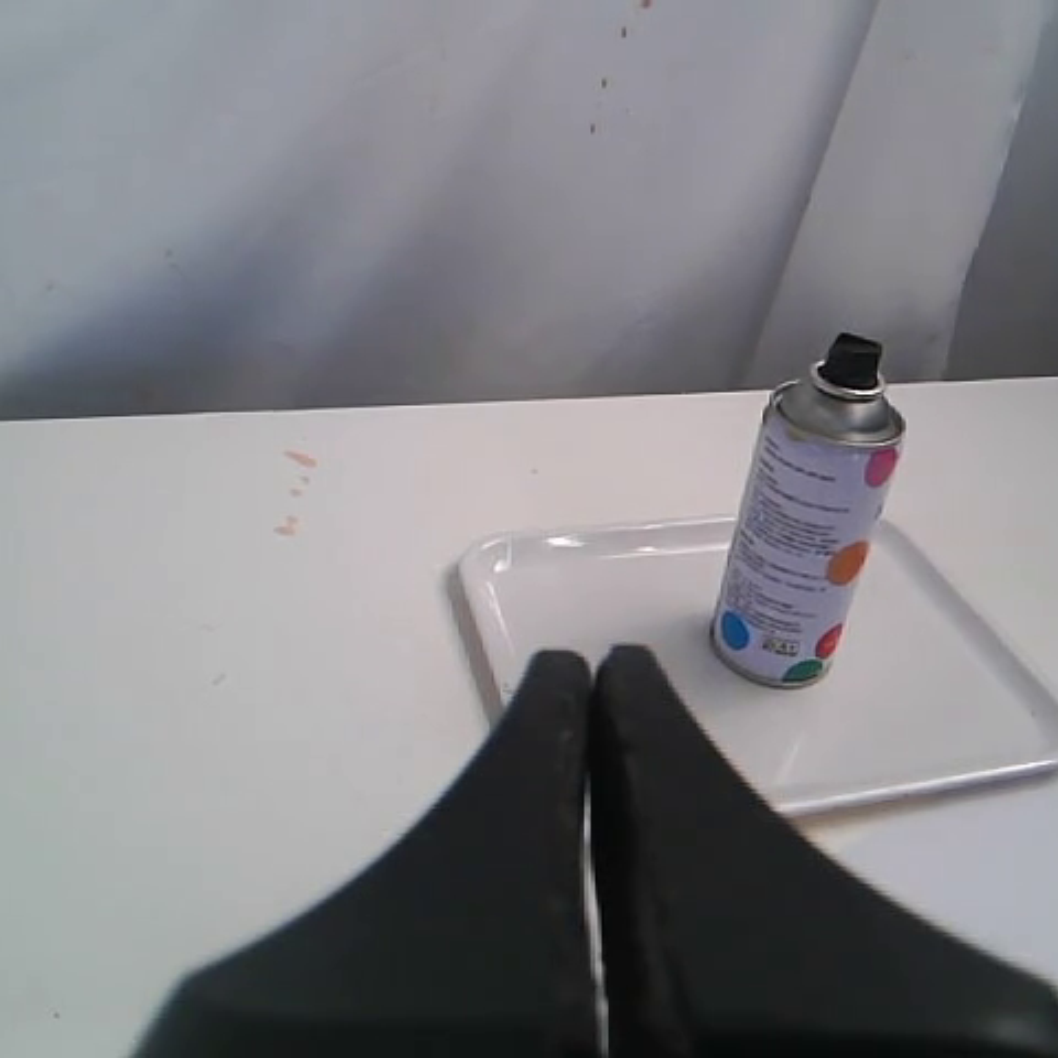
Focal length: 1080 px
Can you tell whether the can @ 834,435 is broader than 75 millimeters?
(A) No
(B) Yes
A
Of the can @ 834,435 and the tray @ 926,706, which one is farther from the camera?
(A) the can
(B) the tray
B
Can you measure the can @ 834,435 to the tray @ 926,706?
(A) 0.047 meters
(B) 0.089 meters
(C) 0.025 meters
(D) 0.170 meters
D
